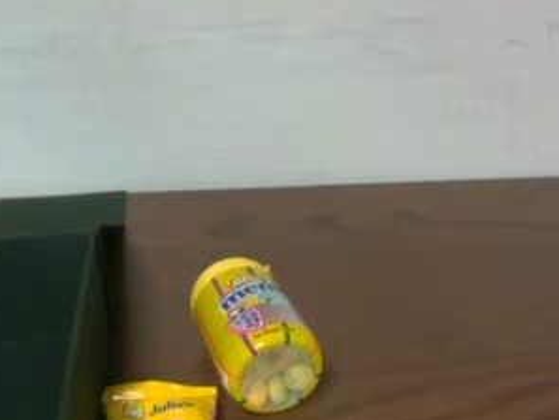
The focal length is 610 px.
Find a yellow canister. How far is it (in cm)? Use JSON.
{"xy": [262, 341], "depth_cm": 31.2}
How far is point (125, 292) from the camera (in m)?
0.457
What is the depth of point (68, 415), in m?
0.236
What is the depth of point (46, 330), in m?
0.402
